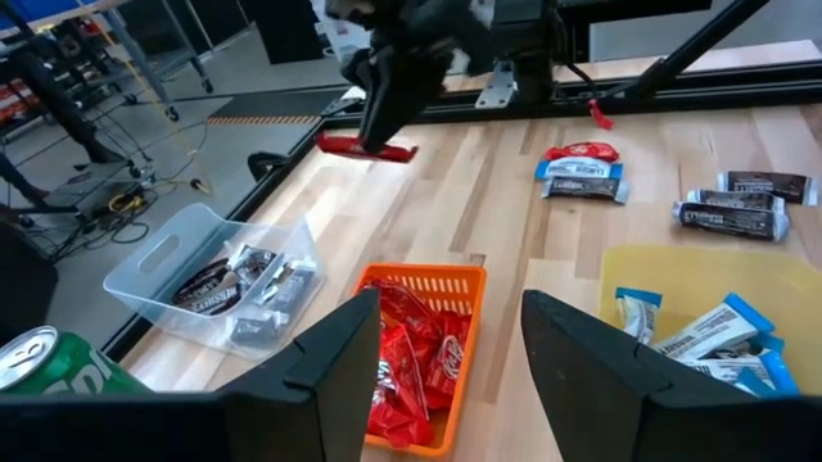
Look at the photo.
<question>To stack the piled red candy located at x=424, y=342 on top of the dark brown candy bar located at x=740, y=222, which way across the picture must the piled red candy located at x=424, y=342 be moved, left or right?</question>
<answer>Right.</answer>
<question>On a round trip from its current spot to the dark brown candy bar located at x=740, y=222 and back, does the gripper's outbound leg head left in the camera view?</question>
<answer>No.</answer>
